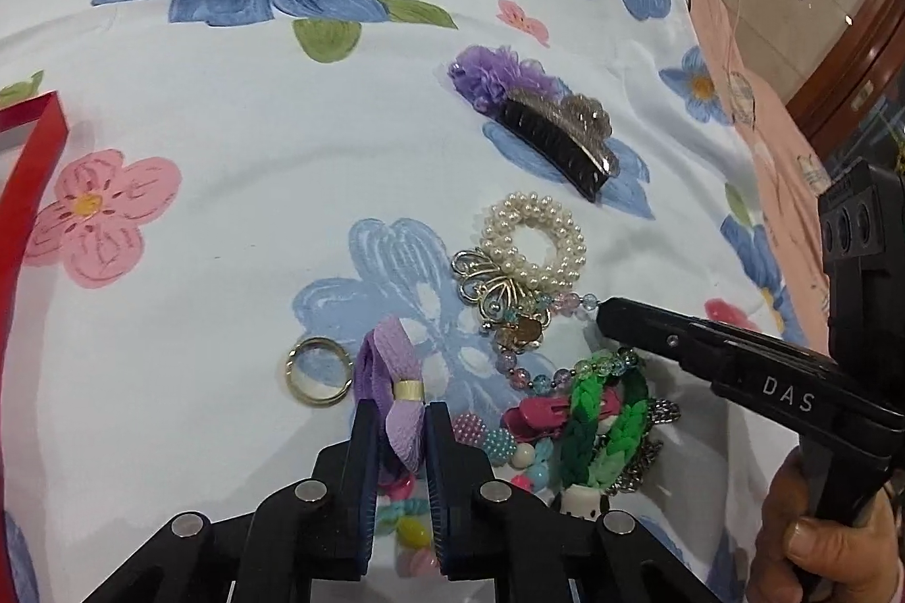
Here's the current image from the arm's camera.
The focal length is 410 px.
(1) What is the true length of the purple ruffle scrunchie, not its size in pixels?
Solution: 43 mm
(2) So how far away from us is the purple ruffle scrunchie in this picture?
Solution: 130 mm
